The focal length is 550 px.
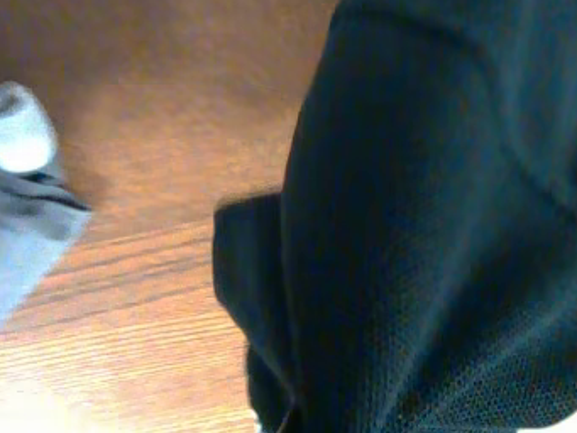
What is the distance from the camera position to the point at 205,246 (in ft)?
0.803

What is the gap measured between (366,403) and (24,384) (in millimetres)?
209

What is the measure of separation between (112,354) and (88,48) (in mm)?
131

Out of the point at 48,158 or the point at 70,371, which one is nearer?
the point at 48,158

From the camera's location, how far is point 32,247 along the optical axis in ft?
0.717

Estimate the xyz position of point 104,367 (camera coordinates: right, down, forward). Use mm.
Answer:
(-81, 67, 249)

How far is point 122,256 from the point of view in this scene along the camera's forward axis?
0.244m

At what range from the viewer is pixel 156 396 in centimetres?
25.2

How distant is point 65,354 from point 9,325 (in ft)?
0.085

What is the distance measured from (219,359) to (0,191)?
0.112 m

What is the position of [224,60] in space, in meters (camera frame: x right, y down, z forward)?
(-0.027, -0.066, 0.237)

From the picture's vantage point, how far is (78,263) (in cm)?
24.3

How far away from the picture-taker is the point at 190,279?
0.247 metres

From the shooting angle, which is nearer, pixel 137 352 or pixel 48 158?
pixel 48 158

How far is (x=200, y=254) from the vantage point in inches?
9.66

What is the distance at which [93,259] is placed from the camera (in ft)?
0.797

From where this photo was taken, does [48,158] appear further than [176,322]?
No

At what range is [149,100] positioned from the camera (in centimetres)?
23.7

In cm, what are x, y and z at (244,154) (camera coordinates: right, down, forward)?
(-1.8, -2.7, 24.2)

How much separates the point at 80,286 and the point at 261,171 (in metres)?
0.092
